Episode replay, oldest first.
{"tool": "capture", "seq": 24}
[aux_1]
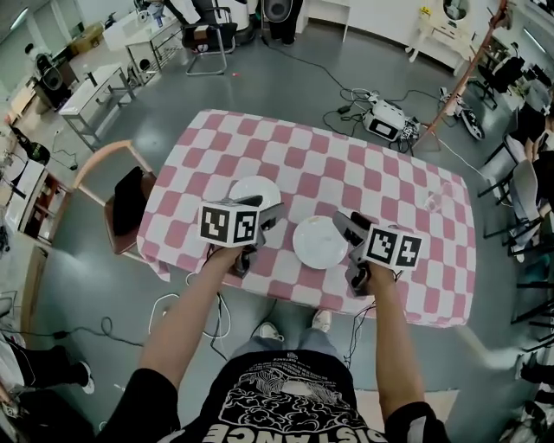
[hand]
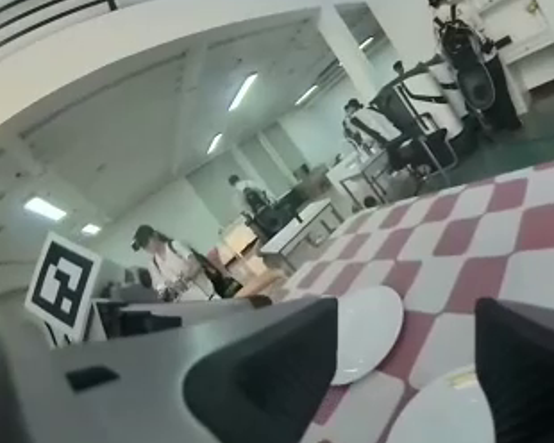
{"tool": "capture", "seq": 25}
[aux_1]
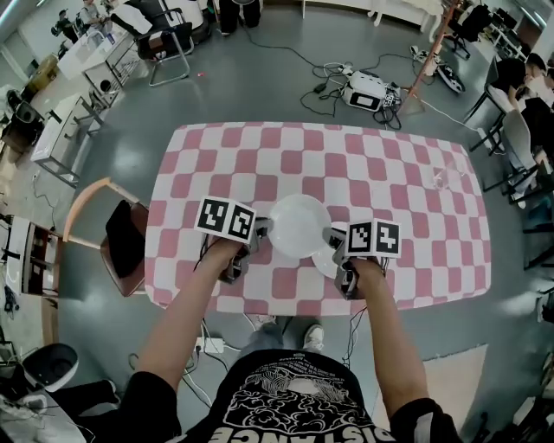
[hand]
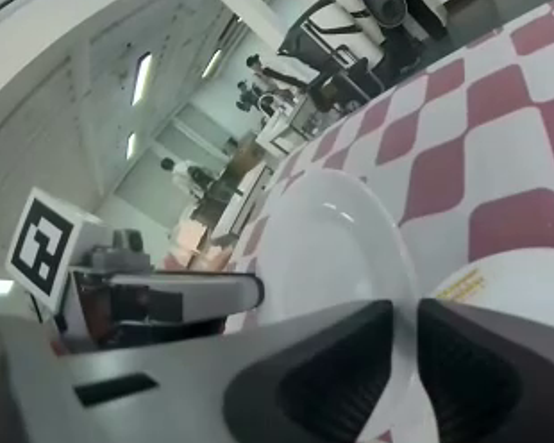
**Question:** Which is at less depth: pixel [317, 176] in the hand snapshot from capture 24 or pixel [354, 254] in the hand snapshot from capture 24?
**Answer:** pixel [354, 254] in the hand snapshot from capture 24

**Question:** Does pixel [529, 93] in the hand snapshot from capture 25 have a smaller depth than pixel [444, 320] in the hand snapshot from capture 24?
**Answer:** yes

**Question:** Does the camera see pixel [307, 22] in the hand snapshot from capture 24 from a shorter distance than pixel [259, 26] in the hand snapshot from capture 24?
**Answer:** no

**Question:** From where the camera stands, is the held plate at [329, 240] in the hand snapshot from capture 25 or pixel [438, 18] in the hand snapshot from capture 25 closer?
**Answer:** the held plate at [329, 240] in the hand snapshot from capture 25

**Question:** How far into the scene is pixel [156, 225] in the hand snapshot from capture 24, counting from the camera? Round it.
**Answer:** 21 feet

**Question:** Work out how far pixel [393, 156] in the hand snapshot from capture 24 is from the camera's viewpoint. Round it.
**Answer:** 7 feet

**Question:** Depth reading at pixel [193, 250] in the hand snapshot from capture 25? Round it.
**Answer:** 23 feet

